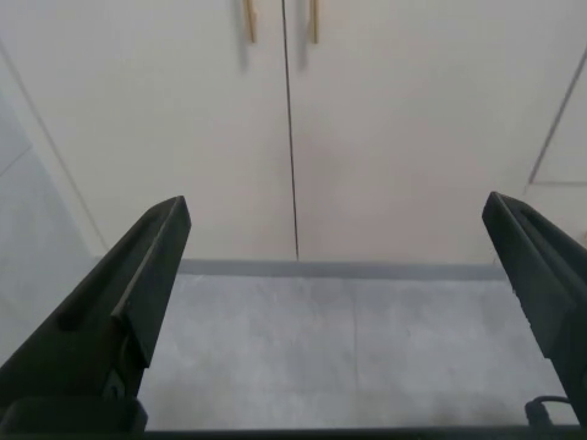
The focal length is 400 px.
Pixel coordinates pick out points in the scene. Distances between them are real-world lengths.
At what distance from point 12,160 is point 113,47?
250 millimetres

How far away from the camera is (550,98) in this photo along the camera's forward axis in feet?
1.780

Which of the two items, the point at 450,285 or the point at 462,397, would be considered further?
the point at 450,285

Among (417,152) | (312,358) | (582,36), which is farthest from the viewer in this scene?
(312,358)

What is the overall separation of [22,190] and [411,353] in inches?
29.65

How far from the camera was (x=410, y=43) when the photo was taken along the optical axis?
1.650 feet

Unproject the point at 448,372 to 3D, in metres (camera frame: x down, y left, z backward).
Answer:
(0.295, -0.299, -0.737)

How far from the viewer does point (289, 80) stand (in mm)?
550

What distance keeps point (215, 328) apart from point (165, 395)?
0.529 feet

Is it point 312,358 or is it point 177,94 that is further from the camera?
point 312,358

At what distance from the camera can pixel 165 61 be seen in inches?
21.34

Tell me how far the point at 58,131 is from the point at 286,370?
0.578 metres

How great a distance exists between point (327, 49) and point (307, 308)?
1.789 ft

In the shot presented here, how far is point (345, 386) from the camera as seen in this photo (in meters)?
0.728

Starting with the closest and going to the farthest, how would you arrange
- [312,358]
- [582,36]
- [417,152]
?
[582,36], [417,152], [312,358]

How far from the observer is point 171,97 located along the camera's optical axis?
578 millimetres

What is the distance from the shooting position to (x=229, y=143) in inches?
24.72

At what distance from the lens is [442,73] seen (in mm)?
528

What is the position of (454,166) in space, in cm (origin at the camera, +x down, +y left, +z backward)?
(-8.8, -26.4, -63.3)

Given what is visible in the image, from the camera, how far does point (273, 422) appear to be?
27.12 inches

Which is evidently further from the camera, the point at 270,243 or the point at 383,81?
the point at 270,243

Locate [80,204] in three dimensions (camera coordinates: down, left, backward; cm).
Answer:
(-2.9, 39.7, -73.8)

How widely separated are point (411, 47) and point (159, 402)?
725mm
